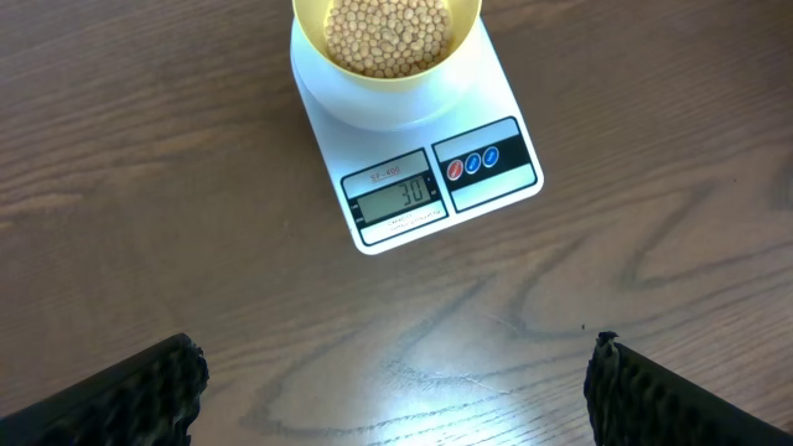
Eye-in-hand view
In its own camera frame, must the tool tip rise or drop to point straight at the yellow bowl at pixel (312, 22)?
=> Up.
To get my fingers lined up with the yellow bowl at pixel (312, 22), which way and how far do I move sideways?
=> 58 mm to the left.
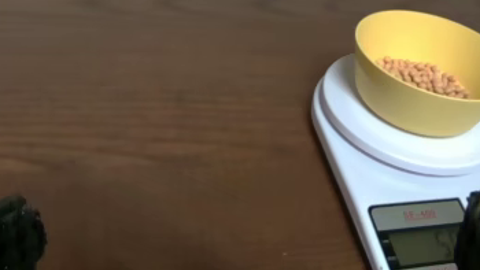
To get my fingers lined up with the pale yellow bowl at pixel (402, 34), which way and how far do I move sideways?
=> 127 mm to the right.
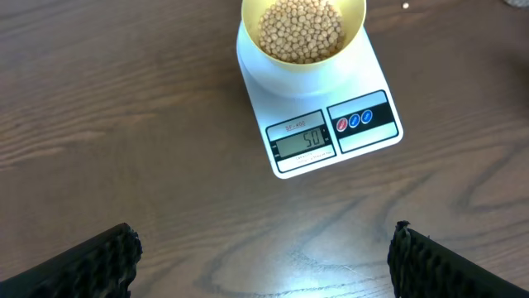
To get my fingers lined up with the scale at pixel (326, 111), which way and how far do I move sideways?
=> 67 mm to the right.
